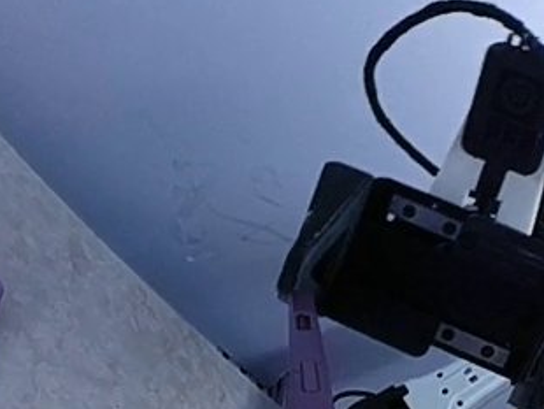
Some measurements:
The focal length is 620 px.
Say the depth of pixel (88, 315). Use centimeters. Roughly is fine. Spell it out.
Fifty-six centimetres.
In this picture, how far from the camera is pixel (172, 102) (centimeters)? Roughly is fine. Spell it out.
Seventy-three centimetres.
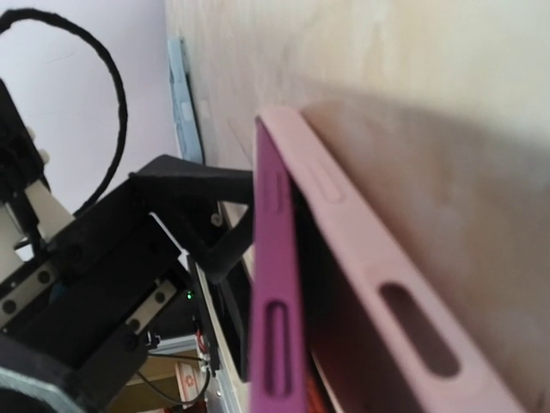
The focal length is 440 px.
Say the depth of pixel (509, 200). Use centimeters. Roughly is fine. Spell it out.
Six centimetres.
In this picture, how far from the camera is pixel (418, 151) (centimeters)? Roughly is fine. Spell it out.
Eight centimetres.
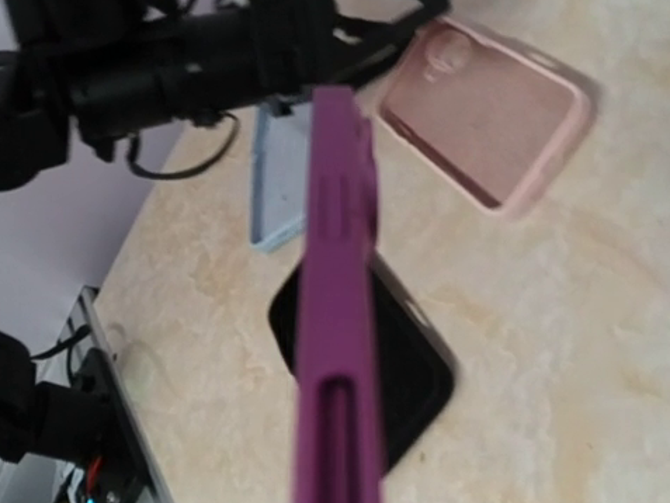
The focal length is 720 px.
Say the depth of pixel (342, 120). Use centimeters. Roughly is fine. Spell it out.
Eleven centimetres.
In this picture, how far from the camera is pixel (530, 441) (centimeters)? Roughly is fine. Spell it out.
Twenty-nine centimetres.
